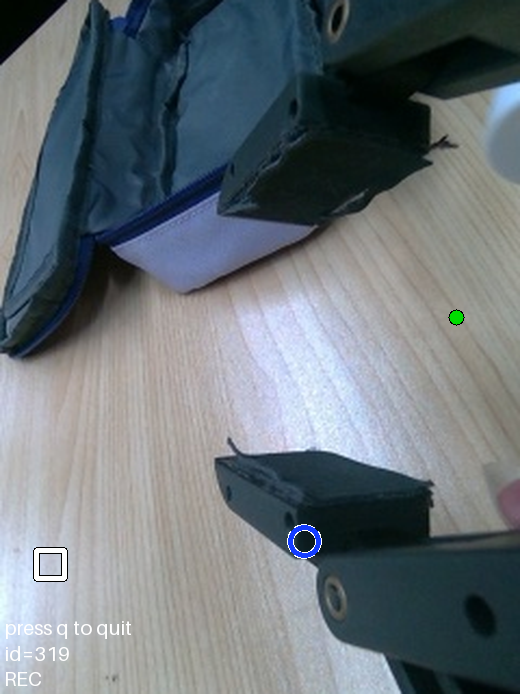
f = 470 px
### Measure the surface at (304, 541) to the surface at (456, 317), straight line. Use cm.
Straight line: 10.1 cm.

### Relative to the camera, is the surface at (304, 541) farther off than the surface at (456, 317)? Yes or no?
No.

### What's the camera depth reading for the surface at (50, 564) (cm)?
The surface at (50, 564) sits about 18.9 cm away.

